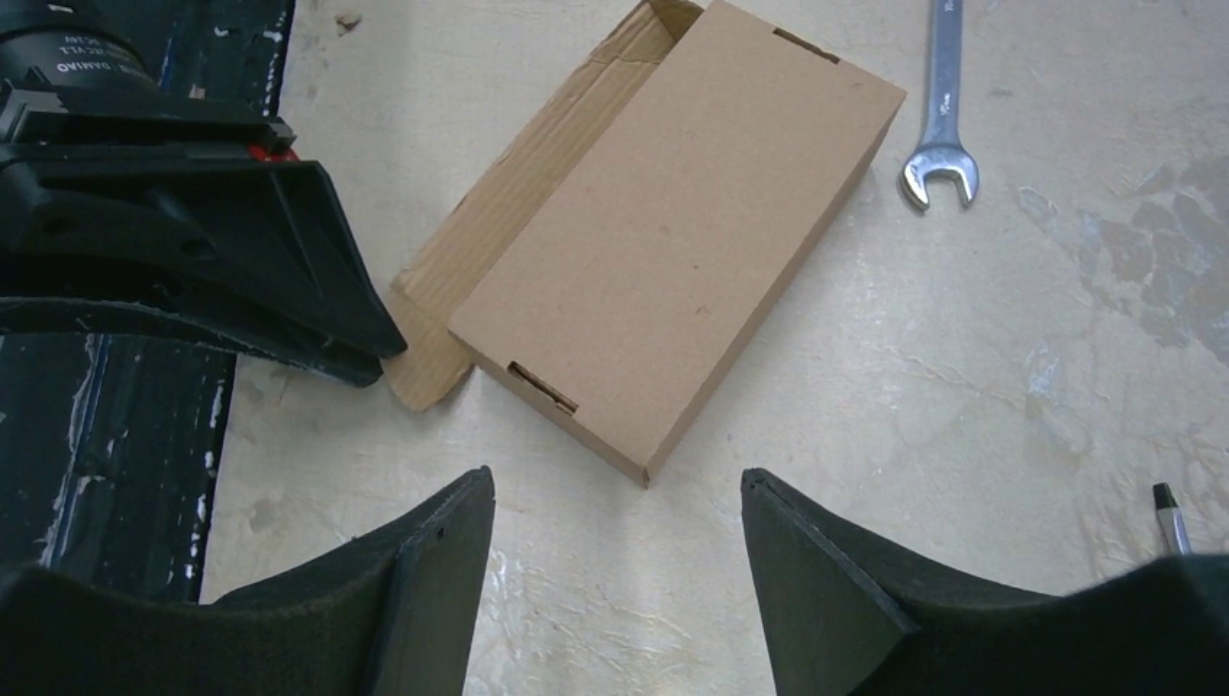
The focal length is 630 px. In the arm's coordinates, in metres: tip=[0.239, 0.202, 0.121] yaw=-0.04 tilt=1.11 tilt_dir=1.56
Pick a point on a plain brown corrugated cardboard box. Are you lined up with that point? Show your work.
Plain brown corrugated cardboard box: pixel (603, 268)
Spot straight below the gripper: (641, 503)
Error right in the picture ≈ -0.010 m
Error up in the picture ≈ 0.082 m
Picture right, in the arm's axes = (cos(yaw), sin(yaw)) = (cos(-0.04), sin(-0.04)) = (0.999, -0.040)
Picture up, in the arm's axes = (-sin(yaw), cos(yaw)) = (0.040, 0.999)
Move = error right × picture right + error up × picture up = -0.010 × (0.999, -0.040) + 0.082 × (0.040, 0.999) = (-0.007, 0.082) m
New position = tip + move = (0.239, 0.202) + (-0.007, 0.082) = (0.232, 0.284) m
Length of the move = √((-0.007)² + 0.082²) = 0.082 m
Lined up (within 0.02 m)? 0.082 ≥ 0.02, so no
